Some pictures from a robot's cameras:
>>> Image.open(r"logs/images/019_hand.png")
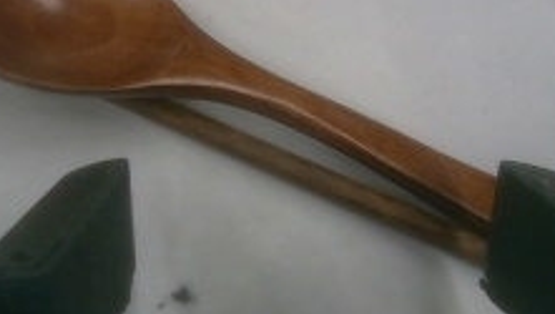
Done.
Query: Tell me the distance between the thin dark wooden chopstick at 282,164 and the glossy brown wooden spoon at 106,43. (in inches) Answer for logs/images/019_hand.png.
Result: 1.8 inches
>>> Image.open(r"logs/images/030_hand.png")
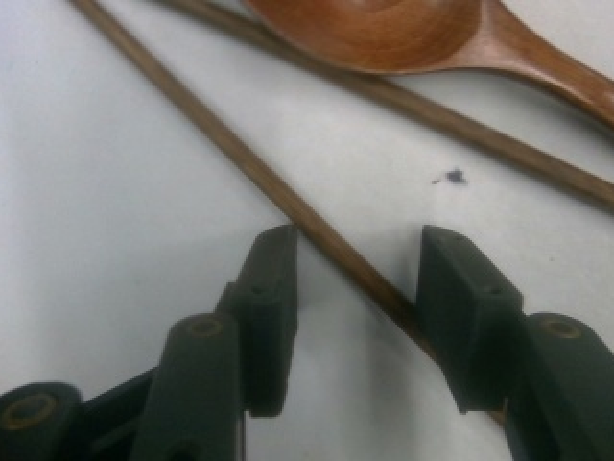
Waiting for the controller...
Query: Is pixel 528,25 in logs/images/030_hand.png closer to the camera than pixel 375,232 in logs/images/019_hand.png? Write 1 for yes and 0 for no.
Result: 1
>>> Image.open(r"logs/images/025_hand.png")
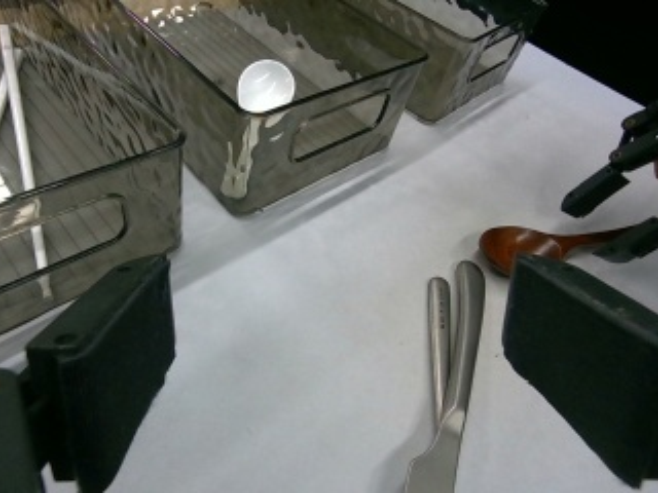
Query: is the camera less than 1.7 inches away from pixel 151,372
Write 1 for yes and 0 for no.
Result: 0
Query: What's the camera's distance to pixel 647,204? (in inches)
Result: 15.1 inches
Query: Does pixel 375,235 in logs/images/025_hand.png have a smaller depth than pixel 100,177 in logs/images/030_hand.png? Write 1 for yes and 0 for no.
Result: 0
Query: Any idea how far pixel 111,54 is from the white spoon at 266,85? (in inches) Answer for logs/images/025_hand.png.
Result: 4.3 inches
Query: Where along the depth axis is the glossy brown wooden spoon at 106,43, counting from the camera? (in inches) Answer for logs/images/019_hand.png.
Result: 4.3 inches
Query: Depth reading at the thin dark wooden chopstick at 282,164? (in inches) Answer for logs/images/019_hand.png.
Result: 4.8 inches
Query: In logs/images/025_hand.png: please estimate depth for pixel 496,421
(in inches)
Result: 9.0 inches
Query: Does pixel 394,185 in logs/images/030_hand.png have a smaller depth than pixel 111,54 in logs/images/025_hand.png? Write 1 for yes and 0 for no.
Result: 1
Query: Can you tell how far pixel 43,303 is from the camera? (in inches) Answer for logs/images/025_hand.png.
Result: 7.8 inches
